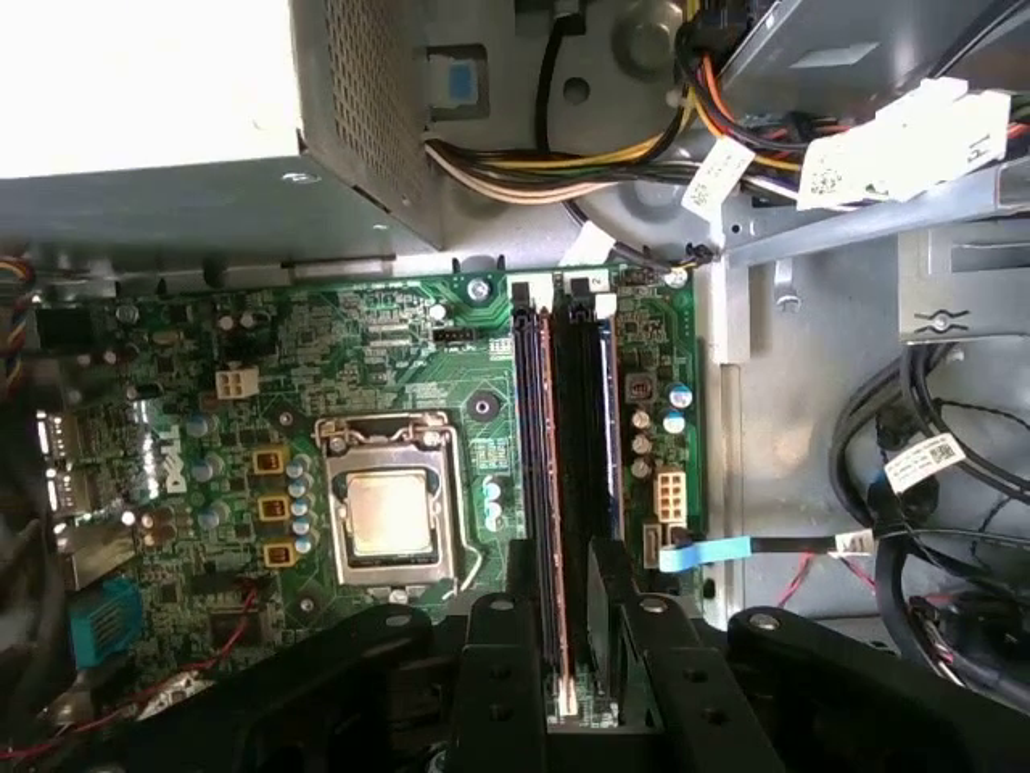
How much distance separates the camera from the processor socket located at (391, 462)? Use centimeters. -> I'd estimate 23.8 cm.
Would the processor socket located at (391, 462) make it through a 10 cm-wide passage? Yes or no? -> Yes
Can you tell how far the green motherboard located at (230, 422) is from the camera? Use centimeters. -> Maybe 24.2 cm.
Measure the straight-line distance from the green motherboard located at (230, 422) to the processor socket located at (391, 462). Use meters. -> They're about 0.064 m apart.
